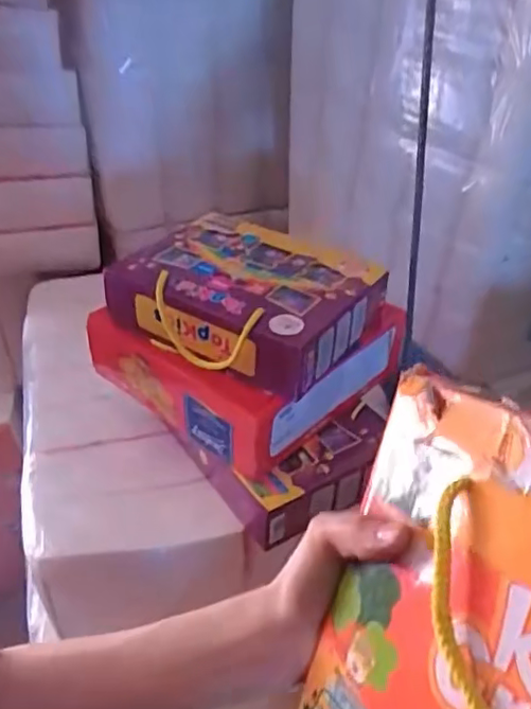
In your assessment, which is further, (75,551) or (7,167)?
(7,167)

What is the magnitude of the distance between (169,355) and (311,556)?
15.44 inches

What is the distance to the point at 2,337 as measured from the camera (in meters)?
1.141

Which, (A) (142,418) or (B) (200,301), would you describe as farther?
(A) (142,418)

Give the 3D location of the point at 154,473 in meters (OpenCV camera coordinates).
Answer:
(-0.131, 0.140, 0.734)

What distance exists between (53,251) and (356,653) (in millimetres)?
917

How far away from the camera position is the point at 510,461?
22.5 centimetres

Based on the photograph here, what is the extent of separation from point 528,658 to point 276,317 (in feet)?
1.401

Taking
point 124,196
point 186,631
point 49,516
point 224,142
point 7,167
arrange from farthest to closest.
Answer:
point 124,196 > point 224,142 > point 7,167 > point 49,516 > point 186,631

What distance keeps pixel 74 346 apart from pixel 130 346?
0.722ft

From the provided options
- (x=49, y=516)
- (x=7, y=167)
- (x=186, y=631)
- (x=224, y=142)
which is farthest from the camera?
(x=224, y=142)

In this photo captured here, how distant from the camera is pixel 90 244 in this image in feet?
3.530

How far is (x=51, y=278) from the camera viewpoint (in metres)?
1.072

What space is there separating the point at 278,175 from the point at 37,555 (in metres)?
0.837

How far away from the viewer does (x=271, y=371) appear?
1.983 ft

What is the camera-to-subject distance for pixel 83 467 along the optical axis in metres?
0.741

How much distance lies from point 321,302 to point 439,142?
232 millimetres

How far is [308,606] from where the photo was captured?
1.007 ft

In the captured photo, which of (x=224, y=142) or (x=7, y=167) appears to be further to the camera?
(x=224, y=142)

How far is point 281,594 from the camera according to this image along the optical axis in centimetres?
32.0

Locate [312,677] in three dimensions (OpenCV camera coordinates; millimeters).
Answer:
(23, 158, 302)

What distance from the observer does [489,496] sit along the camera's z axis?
0.756ft

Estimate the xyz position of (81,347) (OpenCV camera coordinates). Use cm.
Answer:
(-26.0, -1.0, 88.6)
